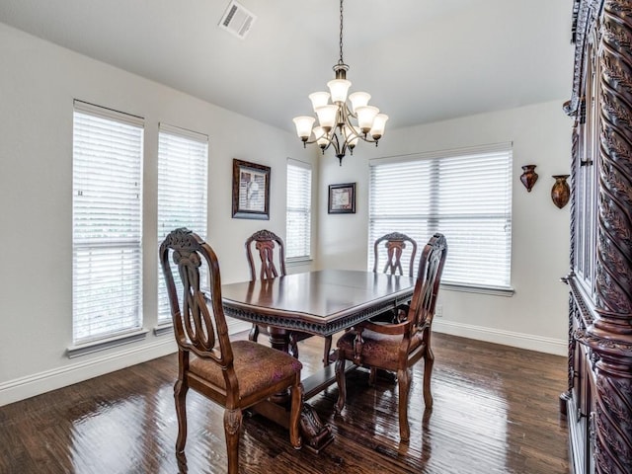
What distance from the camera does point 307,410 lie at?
198cm

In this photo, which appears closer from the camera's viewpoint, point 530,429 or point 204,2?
point 530,429

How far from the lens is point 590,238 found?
1.27 metres

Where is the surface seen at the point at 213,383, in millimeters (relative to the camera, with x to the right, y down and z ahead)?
(-498, 715, 1634)

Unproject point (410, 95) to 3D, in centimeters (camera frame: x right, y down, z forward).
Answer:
(106, -159, 375)

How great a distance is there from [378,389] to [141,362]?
7.02ft

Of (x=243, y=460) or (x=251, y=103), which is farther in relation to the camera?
(x=251, y=103)

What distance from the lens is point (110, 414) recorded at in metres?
2.22

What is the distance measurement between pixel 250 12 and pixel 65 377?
10.7 ft

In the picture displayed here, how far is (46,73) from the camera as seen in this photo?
2490mm

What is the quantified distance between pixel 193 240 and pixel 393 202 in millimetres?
3433

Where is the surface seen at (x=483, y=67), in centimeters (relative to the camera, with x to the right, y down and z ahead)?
(161, -163, 322)

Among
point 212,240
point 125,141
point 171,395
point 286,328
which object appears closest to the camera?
point 286,328

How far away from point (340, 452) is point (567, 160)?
3.43 meters

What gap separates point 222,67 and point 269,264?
1.92m

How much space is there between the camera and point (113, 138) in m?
2.87

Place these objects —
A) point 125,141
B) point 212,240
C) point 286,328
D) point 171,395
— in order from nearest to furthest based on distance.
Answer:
point 286,328 < point 171,395 < point 125,141 < point 212,240

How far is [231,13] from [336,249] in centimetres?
321

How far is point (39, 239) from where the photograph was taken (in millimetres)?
2479

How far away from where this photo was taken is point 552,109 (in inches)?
135

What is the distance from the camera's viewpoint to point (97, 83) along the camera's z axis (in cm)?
275

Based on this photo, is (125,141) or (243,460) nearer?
(243,460)

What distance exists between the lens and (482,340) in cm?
378
